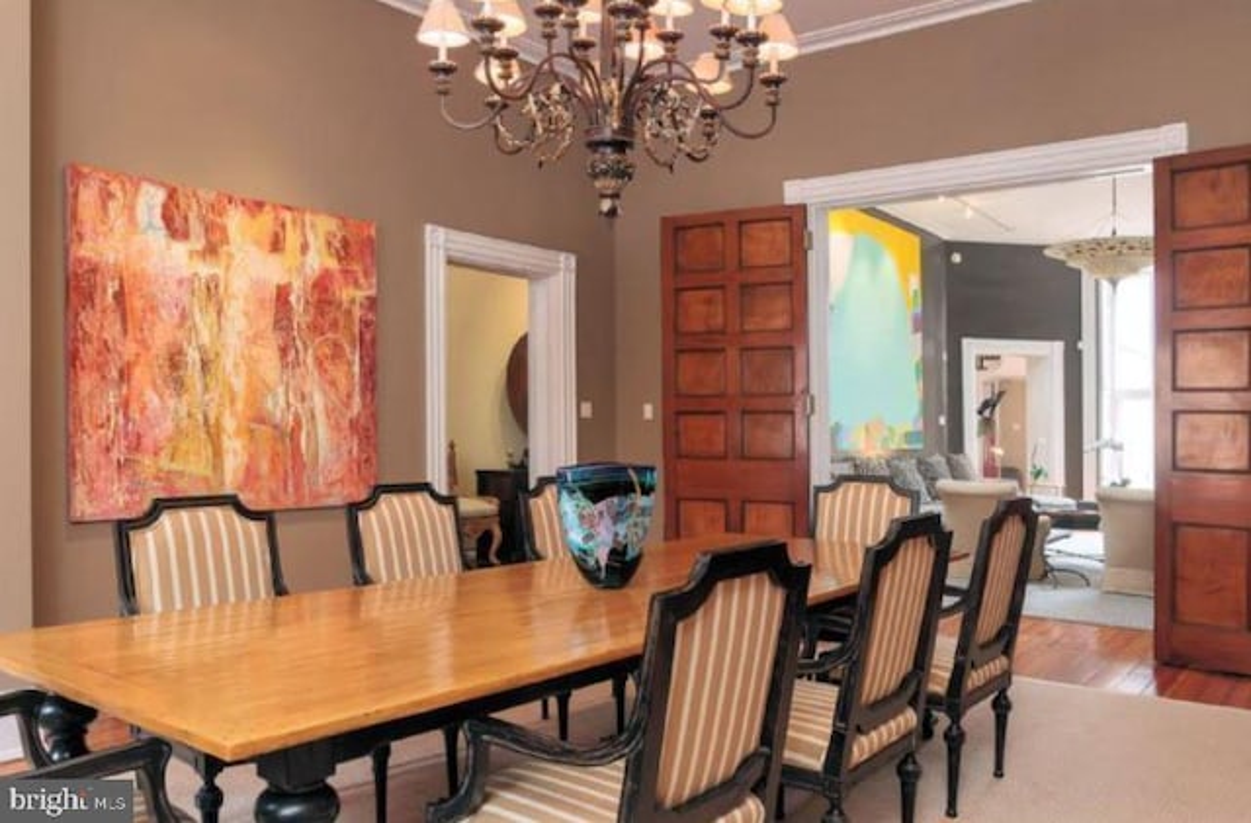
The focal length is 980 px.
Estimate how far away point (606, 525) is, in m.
2.684
